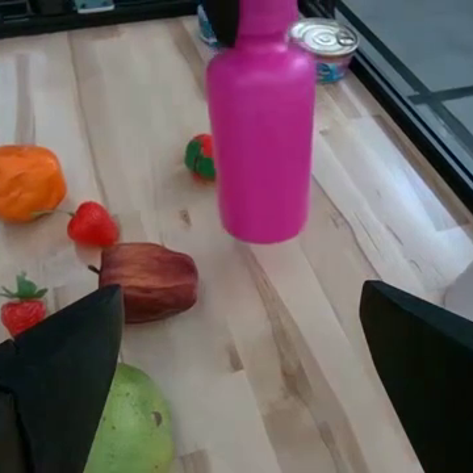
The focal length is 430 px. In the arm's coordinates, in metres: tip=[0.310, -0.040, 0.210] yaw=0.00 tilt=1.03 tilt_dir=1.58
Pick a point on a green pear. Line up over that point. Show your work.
Green pear: at (133, 438)
Where the gripper would land: (232, 468)
Offset right in the picture ≈ -0.056 m
Offset up in the picture ≈ 0.003 m
Picture right, in the arm's axes = (cos(yaw), sin(yaw)) = (cos(0.00), sin(0.00)) = (1.000, 0.000)
Picture up, in the arm's axes = (-sin(yaw), cos(yaw)) = (0.000, 1.000)
Move = offset right × picture right + offset up × picture up = -0.056 × (1.000, 0.000) + 0.003 × (0.000, 1.000) = (-0.056, 0.003) m
Target = tip + move = (0.310, -0.040) + (-0.056, 0.003) = (0.254, -0.037) m
Distance to move = √((-0.056)² + 0.003²) = 0.056 m
Already lined up (within 0.02 m)? 0.056 ≥ 0.02, so no
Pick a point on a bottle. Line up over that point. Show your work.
Bottle: at (262, 71)
Where the gripper would land: (232, 468)
Offset right in the picture ≈ 0.016 m
Offset up in the picture ≈ 0.177 m
Picture right, in the arm's axes = (cos(yaw), sin(yaw)) = (cos(0.00), sin(0.00)) = (1.000, 0.000)
Picture up, in the arm's axes = (-sin(yaw), cos(yaw)) = (0.000, 1.000)
Move = offset right × picture right + offset up × picture up = 0.016 × (1.000, 0.000) + 0.177 × (0.000, 1.000) = (0.016, 0.177) m
Target = tip + move = (0.310, -0.040) + (0.016, 0.177) = (0.326, 0.137) m
Distance to move = √(0.016² + 0.177²) = 0.178 m
Already lined up (within 0.02 m)? 0.178 ≥ 0.02, so no
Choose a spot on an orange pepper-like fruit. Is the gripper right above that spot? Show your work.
Orange pepper-like fruit: at (20, 178)
Where the gripper would land: (232, 468)
Offset right in the picture ≈ -0.175 m
Offset up in the picture ≈ 0.204 m
Picture right, in the arm's axes = (cos(yaw), sin(yaw)) = (cos(0.00), sin(0.00)) = (1.000, 0.000)
Picture up, in the arm's axes = (-sin(yaw), cos(yaw)) = (0.000, 1.000)
Move = offset right × picture right + offset up × picture up = -0.175 × (1.000, 0.000) + 0.204 × (0.000, 1.000) = (-0.175, 0.204) m
Target = tip + move = (0.310, -0.040) + (-0.175, 0.204) = (0.135, 0.164) m
Distance to move = √((-0.175)² + 0.204²) = 0.269 m
Lined up (within 0.02 m)? 0.269 ≥ 0.02, so no
